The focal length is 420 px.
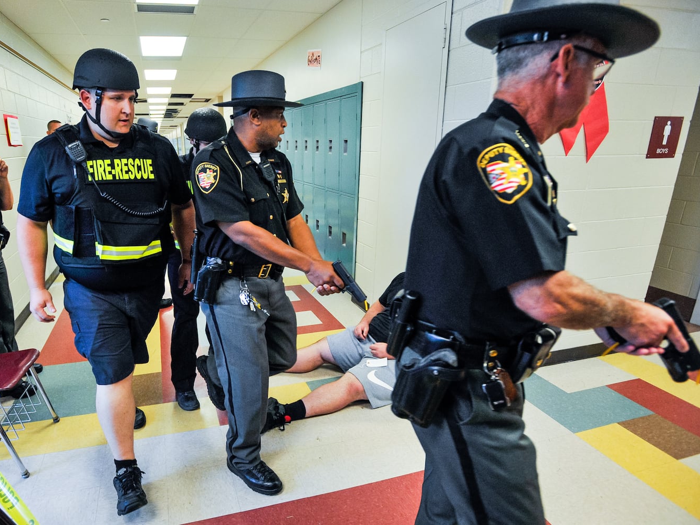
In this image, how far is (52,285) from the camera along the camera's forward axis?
14.5 ft

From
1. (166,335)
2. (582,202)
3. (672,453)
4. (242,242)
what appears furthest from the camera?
(166,335)

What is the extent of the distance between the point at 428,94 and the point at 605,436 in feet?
7.07

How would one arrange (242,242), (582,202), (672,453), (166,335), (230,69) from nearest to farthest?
(242,242)
(672,453)
(582,202)
(166,335)
(230,69)

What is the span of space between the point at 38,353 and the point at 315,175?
3.39 meters

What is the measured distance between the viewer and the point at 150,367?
8.63 feet

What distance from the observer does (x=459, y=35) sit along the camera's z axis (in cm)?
237

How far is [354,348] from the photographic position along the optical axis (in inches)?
94.6

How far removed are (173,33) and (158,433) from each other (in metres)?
4.83

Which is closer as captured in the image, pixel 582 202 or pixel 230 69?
pixel 582 202

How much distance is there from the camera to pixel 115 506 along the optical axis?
62.1 inches

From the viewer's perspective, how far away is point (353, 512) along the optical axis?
1568mm

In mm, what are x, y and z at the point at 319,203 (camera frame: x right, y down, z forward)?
(-357, -680, 4804)

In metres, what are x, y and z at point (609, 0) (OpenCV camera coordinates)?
(0.52, -0.52, 0.83)

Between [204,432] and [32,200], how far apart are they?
1.24 m

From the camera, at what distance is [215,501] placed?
1.61 metres

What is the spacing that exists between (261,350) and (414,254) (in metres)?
0.86

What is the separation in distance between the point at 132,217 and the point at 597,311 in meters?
1.54

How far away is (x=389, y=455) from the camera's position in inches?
73.7

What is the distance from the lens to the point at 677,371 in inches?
35.9

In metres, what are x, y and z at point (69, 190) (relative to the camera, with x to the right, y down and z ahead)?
(-1.01, -0.26, 1.50)

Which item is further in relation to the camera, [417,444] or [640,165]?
[640,165]

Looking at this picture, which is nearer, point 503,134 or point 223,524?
point 503,134
